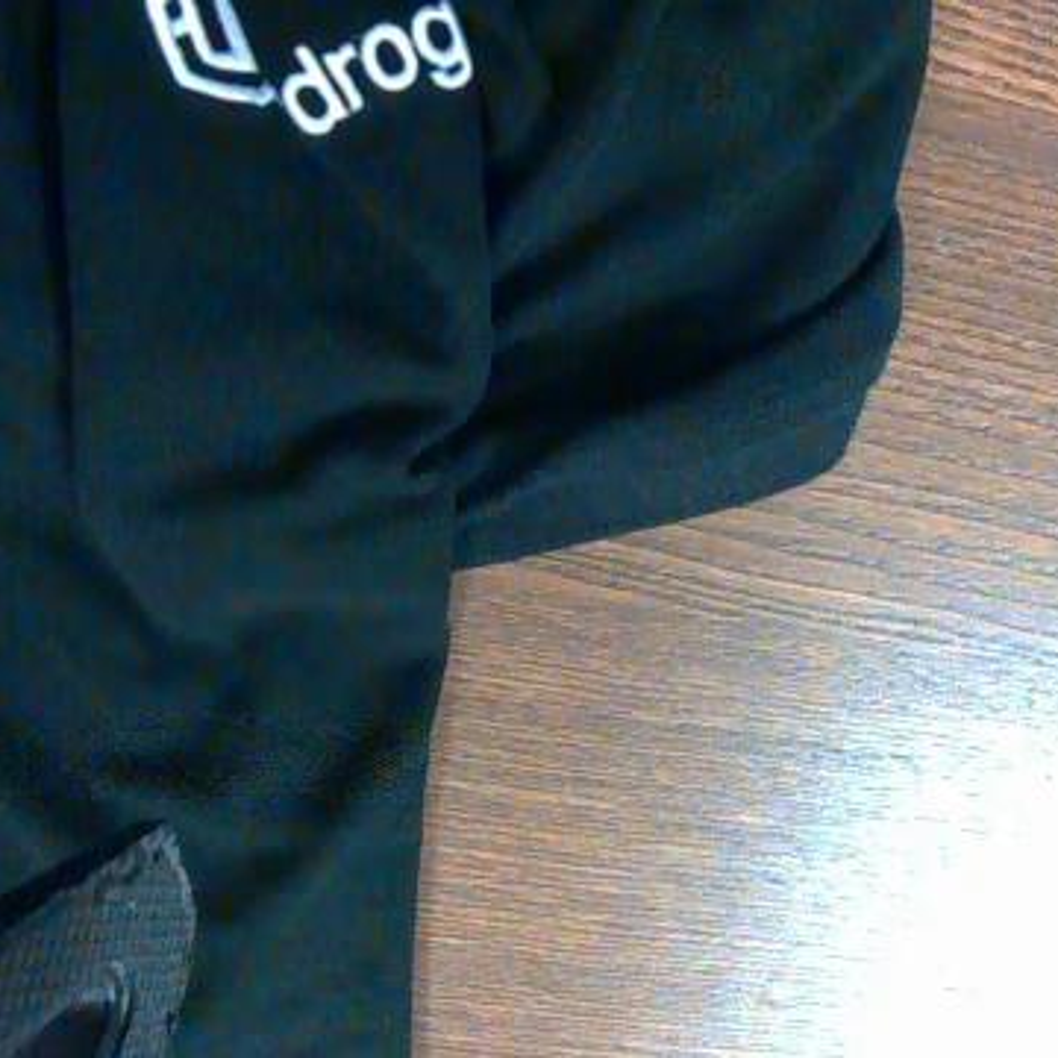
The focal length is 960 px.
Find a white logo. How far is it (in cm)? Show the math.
Pixel: (398, 54)
Edge pixels: (168, 67), (471, 67)
Size in pixels = 471 - 168 = 303 px
Actual size ~ 4.5 cm
Distance from the camera = focal length * actual size / size in pixels = 960 * 4.5 / 303 = 14.3 cm
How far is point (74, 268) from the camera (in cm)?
14.4
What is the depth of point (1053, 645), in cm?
20.0
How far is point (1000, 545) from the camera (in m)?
0.193
